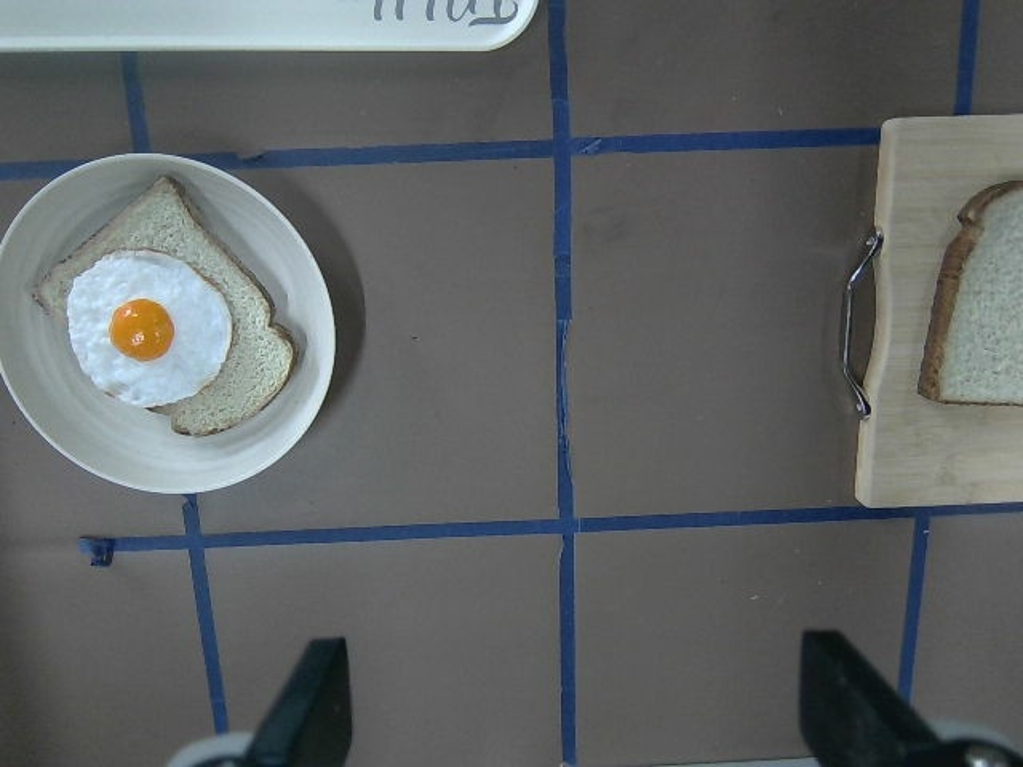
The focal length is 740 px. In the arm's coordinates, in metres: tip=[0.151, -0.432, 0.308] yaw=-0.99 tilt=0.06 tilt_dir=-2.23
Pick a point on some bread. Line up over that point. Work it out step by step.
Bread: at (990, 294)
Where the gripper would land: (525, 394)
Gap right in the image ≈ 0.272 m
Gap up in the image ≈ 0.057 m
Image right, in the arm's axes = (cos(yaw), sin(yaw)) = (cos(-0.99), sin(-0.99)) = (0.549, -0.836)
Image up, in the arm's axes = (-sin(yaw), cos(yaw)) = (0.836, 0.549)
Move = gap right · image right + gap up · image up = 0.272 · (0.549, -0.836) + 0.057 · (0.836, 0.549) = (0.197, -0.196) m
Goal = tip + move = (0.151, -0.432) + (0.197, -0.196) = (0.348, -0.628) m
Length of the move = √(0.197² + (-0.196)²) = 0.278 m
Lined up already (within 0.02 m)? 0.278 ≥ 0.02, so no
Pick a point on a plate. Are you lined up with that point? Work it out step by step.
Plate: at (96, 456)
Where the gripper would land: (525, 394)
Gap right in the image ≈ -0.261 m
Gap up in the image ≈ -0.027 m
Image right, in the arm's axes = (cos(yaw), sin(yaw)) = (cos(-0.99), sin(-0.99)) = (0.549, -0.836)
Image up, in the arm's axes = (-sin(yaw), cos(yaw)) = (0.836, 0.549)
Move = gap right · image right + gap up · image up = -0.261 · (0.549, -0.836) + (-0.027) · (0.836, 0.549) = (-0.166, 0.203) m
Goal = tip + move = (0.151, -0.432) + (-0.166, 0.203) = (-0.015, -0.229) m
Length of the move = √((-0.166)² + 0.203²) = 0.262 m
Lined up (within 0.02 m)? 0.262 ≥ 0.02, so no
